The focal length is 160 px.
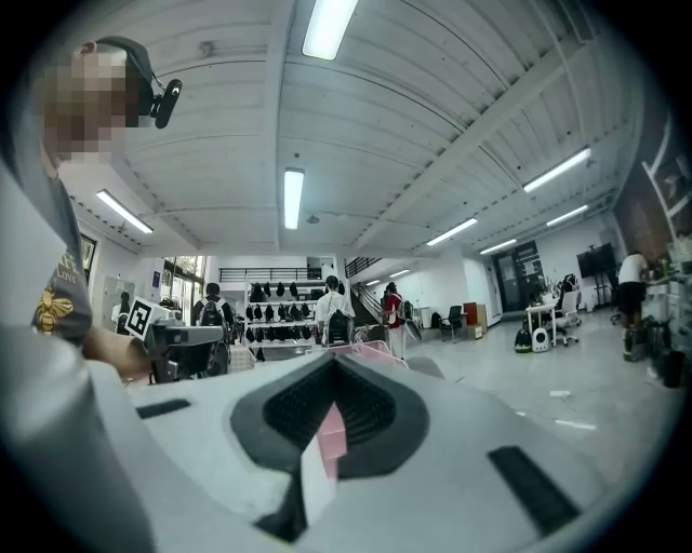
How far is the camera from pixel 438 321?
15.682 ft

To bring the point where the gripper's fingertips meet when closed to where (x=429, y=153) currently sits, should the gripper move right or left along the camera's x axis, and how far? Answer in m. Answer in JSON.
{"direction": "right", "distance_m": 1.128}

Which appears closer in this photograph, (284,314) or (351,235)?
(284,314)

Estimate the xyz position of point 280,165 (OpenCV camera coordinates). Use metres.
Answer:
(-0.671, -1.322, 1.669)

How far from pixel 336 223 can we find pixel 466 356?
376.8 cm

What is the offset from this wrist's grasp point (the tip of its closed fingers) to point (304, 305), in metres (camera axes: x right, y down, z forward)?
(-0.638, 0.510, 3.053)

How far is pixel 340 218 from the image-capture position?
296.2cm

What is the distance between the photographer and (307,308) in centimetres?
316.3

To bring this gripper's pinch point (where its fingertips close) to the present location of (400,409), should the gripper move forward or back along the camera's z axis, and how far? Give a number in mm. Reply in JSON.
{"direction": "back", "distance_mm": 53}

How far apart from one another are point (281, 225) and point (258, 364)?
269.7cm

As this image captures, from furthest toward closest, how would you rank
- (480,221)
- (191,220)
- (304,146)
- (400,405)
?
(480,221)
(191,220)
(304,146)
(400,405)

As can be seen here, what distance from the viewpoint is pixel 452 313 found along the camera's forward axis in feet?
13.18

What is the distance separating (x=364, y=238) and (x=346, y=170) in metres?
1.91

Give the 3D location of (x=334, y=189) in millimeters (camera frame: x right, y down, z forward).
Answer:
(-35, -1257, 2186)

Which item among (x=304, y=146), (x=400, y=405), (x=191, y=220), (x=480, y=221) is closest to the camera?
(x=400, y=405)

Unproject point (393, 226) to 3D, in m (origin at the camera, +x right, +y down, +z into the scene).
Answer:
(1.209, -1.092, 3.341)

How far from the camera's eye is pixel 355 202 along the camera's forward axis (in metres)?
2.51

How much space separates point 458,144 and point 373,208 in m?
1.64

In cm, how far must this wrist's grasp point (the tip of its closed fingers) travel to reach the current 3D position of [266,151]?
185.9

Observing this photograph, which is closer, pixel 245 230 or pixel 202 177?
pixel 202 177

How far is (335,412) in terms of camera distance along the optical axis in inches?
11.75

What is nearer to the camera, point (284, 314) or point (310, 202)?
point (310, 202)

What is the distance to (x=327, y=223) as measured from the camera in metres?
3.09

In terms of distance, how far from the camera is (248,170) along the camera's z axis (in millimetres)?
1634

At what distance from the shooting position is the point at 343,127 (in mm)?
1280

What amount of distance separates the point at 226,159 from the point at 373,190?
78.40 inches

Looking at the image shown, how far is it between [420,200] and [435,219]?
0.93 m
